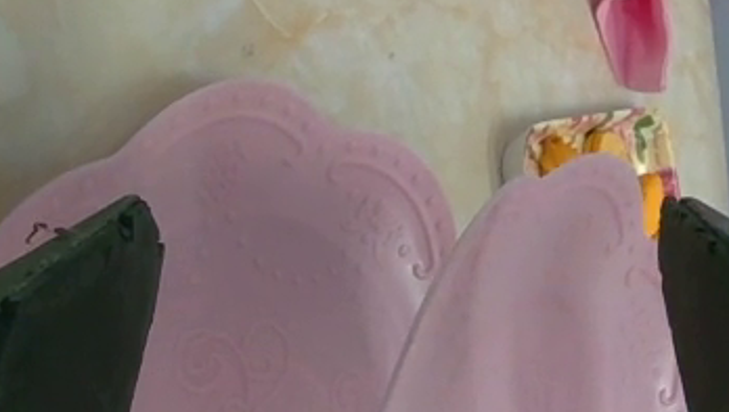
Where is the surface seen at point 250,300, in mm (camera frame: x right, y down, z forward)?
(-37, 30, 308)

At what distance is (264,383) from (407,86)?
0.495ft

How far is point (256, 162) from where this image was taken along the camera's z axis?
1.001 feet

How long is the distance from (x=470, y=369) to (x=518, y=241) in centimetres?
3.3

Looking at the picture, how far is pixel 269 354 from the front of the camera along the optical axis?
12.27 inches

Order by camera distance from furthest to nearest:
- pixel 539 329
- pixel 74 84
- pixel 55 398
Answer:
1. pixel 74 84
2. pixel 539 329
3. pixel 55 398

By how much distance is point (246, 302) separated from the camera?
305 millimetres

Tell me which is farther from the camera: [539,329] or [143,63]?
[143,63]

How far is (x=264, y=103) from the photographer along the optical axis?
11.83 inches

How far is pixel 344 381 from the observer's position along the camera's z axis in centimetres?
33.9

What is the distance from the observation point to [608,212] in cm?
26.2

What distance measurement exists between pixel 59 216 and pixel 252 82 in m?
0.08

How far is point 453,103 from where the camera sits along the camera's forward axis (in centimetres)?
42.6

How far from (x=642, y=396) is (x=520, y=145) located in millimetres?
195

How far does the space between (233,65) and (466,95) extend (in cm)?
15.3

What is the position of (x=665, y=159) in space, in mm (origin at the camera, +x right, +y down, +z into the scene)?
(203, -31, 604)

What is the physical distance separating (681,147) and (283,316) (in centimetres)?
44.8

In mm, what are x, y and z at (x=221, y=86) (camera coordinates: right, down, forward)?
(-45, -38, 285)

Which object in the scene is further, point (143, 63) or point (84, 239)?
point (143, 63)

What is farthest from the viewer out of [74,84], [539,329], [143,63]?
[143,63]

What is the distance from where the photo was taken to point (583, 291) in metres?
0.26

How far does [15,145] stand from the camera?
0.25m

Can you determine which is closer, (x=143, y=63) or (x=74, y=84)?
(x=74, y=84)
